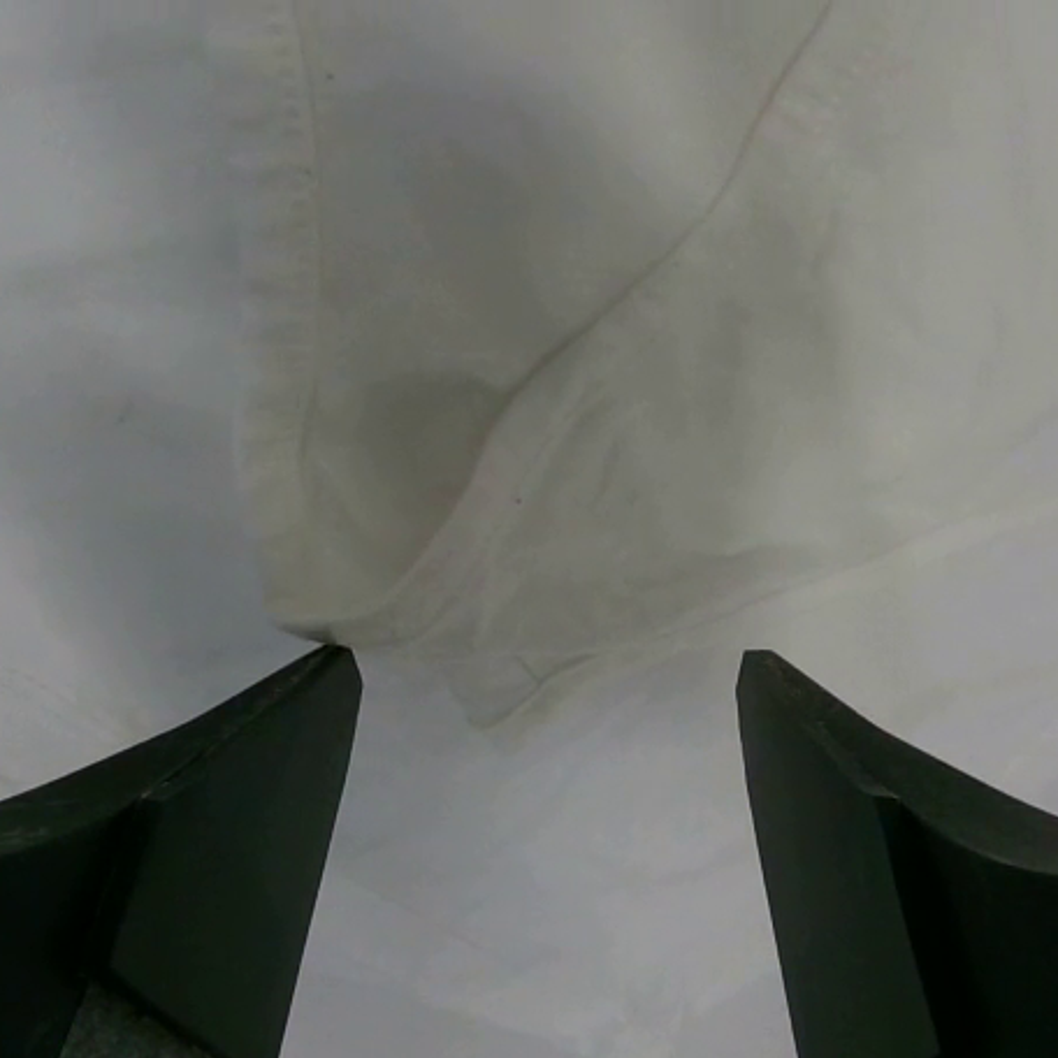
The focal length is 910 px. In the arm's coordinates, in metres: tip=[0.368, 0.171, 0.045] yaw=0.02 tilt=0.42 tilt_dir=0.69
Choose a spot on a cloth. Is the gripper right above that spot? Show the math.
Cloth: pixel (397, 534)
Spot straight below the gripper: (497, 563)
Offset right in the image ~ -0.018 m
Offset up in the image ~ 0.010 m
Image right, in the arm's axes = (cos(yaw), sin(yaw)) = (cos(0.02), sin(0.02)) = (1.000, 0.020)
Image up, in the arm's axes = (-sin(yaw), cos(yaw)) = (-0.020, 1.000)
Move = offset right * image right + offset up * image up = -0.018 * (1.000, 0.020) + 0.010 * (-0.020, 1.000) = (-0.018, 0.010) m
Target = tip + move = (0.368, 0.171) + (-0.018, 0.010) = (0.350, 0.181) m
Distance to move = sqrt((-0.018)**2 + 0.010**2) = 0.021 m
Lined up (within 0.02 m)? 0.021 >= 0.02, so no
